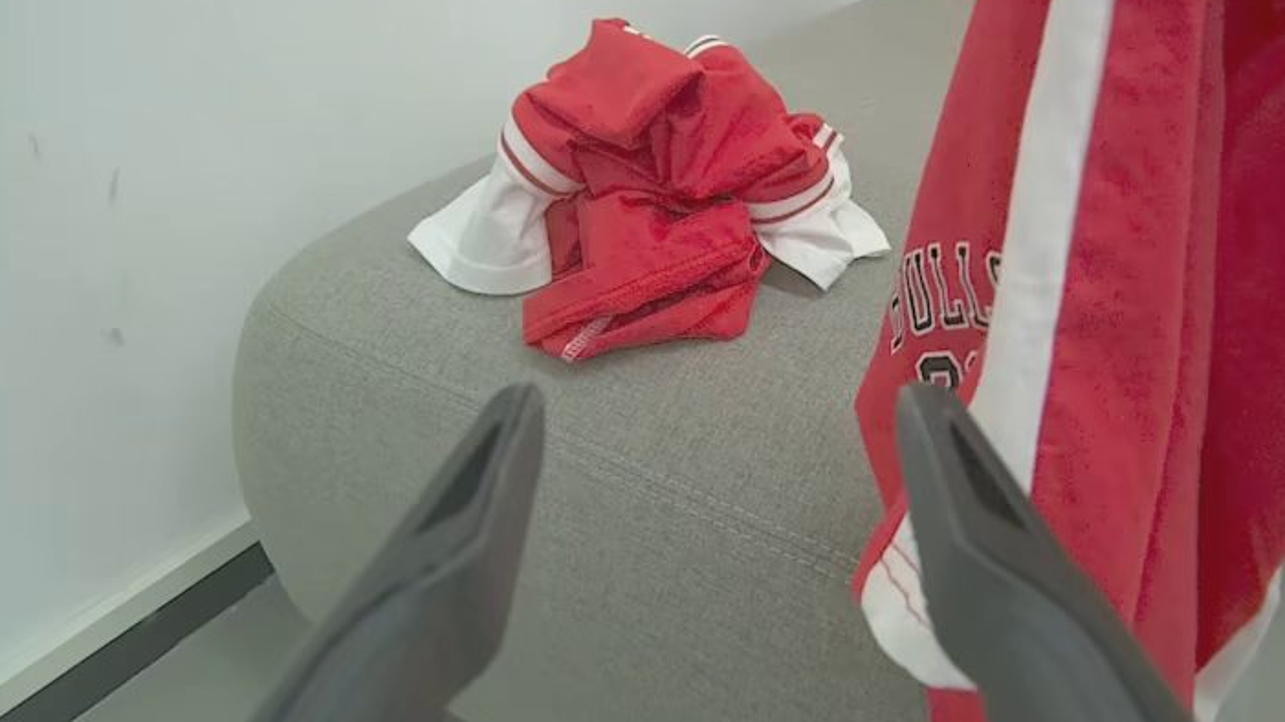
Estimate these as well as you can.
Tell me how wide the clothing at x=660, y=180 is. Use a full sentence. The width across the clothing at x=660, y=180 works out to 14.8 cm.
